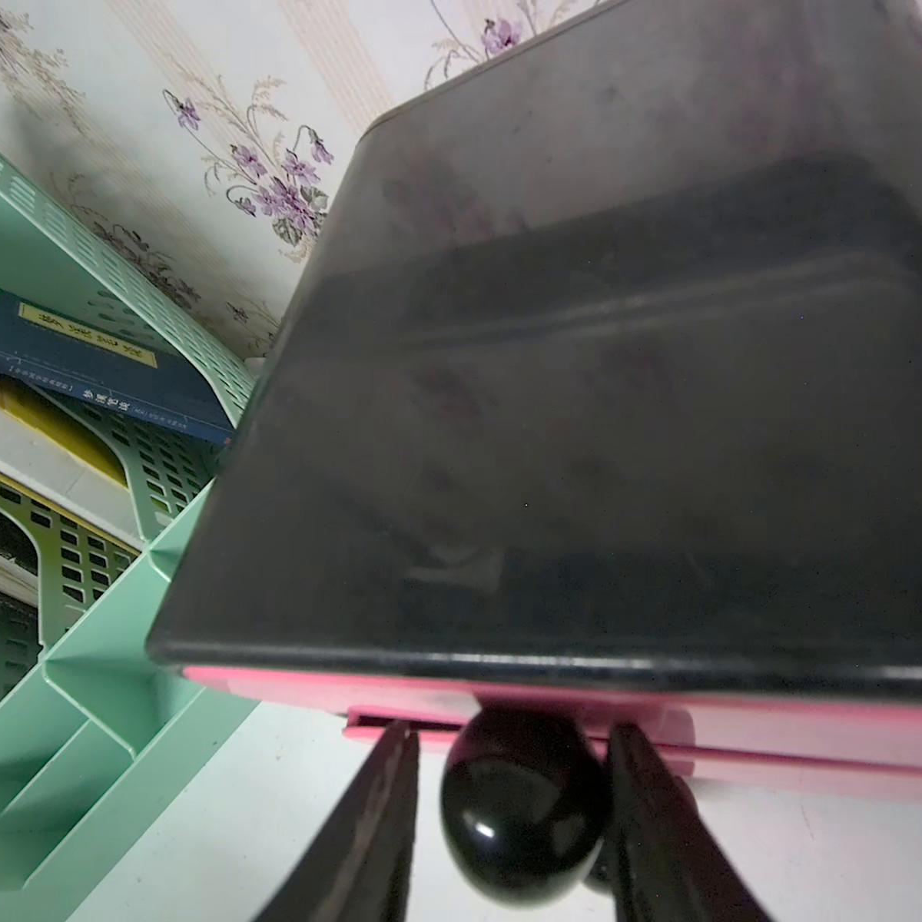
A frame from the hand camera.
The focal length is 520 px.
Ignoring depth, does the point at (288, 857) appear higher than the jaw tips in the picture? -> No.
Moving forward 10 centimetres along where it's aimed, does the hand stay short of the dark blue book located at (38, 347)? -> yes
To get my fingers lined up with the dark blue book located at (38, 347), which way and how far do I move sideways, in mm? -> 311 millimetres to the left, approximately.
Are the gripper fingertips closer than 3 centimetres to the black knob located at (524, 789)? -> yes
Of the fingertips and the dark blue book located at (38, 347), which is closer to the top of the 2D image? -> The dark blue book located at (38, 347) is nearer the top of the 2D image than the fingertips.
